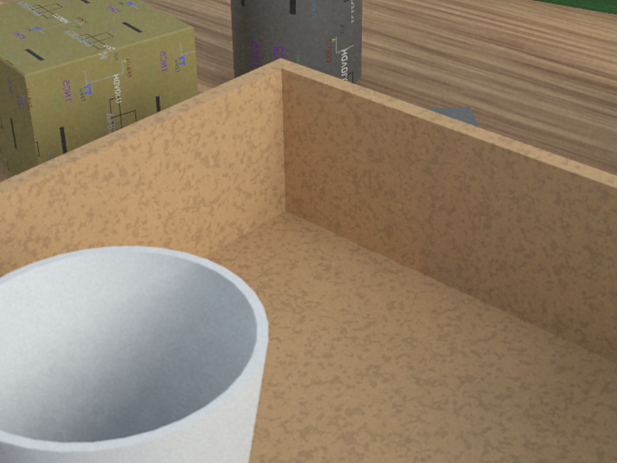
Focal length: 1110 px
What depth would a depth sensor at the camera report for the box at (65,70) in mm? Digits only.
508
Is the point at (112,38) less than 850 mm out from the lens? Write 1 for yes and 0 for no.
1
Which is farther out, the point at (562,150) or the point at (397,237)?
point at (562,150)
Estimate how far from the lens the point at (261,191) is. Use mm. Digits only.
498
the point at (64,448) or the point at (9,254) nearer to camera
point at (64,448)
what depth is the point at (299,335) at
Use mm. Digits only.
436
